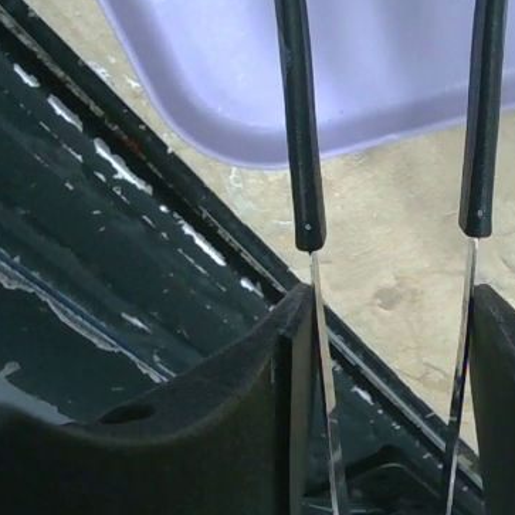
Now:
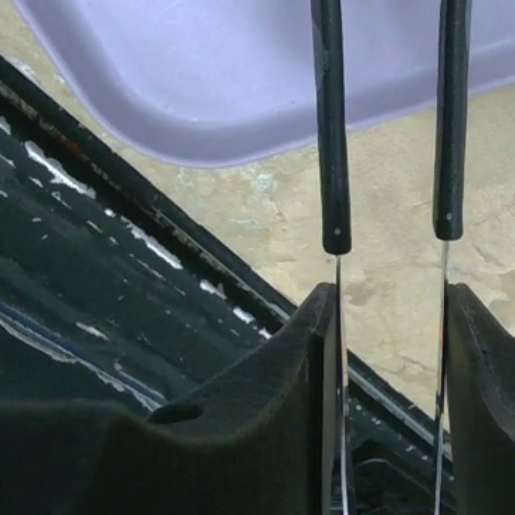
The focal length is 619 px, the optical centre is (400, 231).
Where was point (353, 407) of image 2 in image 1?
[376, 411]
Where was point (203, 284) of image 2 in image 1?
[243, 281]
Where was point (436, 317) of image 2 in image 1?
[459, 324]
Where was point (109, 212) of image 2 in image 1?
[163, 208]
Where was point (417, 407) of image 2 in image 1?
[436, 415]
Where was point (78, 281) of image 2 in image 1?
[128, 273]
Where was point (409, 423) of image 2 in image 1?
[425, 431]
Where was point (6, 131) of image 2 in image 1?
[78, 128]
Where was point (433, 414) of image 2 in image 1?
[448, 423]
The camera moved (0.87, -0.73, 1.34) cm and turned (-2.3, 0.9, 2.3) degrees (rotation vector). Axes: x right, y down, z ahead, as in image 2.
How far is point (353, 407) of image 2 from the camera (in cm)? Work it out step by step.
In image 1: (376, 411)
Lens distortion: small
Corrected for the turn = (376, 411) rotated by (2.3, -0.9, -2.3) degrees = (373, 385)
Disparity in y = 385 - 407 = -22 px
Pixels from centre = 385 - 231 = 154 px
Depth = (focal length * move down - pixels from centre * move ahead) / disparity = (619 * (-0.73) - 154 * 1.34) / (-22) = (-451.87 - 206.36) / (-22) = -658.23 / (-22) = 29.9 cm
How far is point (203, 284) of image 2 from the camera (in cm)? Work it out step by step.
In image 1: (243, 281)
Lens distortion: small
Corrected for the turn = (243, 281) rotated by (2.3, -0.9, -2.3) degrees = (235, 263)
Disparity in x = 235 - 203 = 32 px
Pixels from centre = 235 - 400 = -165 px
Depth = (focal length * move right - pixels from centre * move ahead) / disparity = (619 * 0.87 - (-165) * 1.34) / 32 = (538.53 - (-221.1)) / 32 = 759.63 / 32 = 23.7 cm
